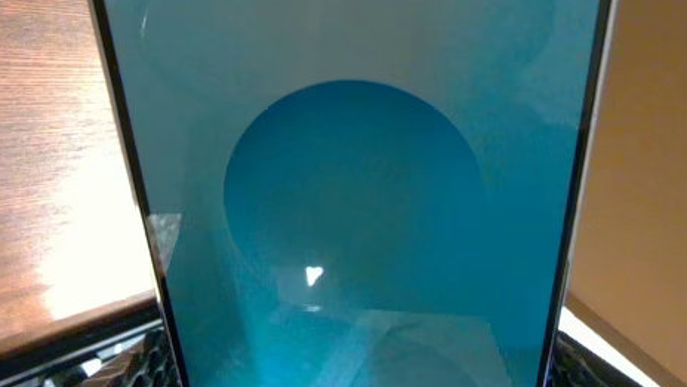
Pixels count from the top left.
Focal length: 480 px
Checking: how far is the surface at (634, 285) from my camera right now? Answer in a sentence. I'd estimate 787 mm.
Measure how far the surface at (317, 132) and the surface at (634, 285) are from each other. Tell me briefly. Looks like 884 mm.
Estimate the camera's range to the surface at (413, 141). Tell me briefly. Somewhere near 73 mm.
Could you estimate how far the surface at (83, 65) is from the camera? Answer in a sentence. The depth is 305 mm.
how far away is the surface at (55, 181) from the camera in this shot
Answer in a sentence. That's 338 mm.
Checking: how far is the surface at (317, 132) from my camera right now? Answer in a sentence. I'd say 73 mm.
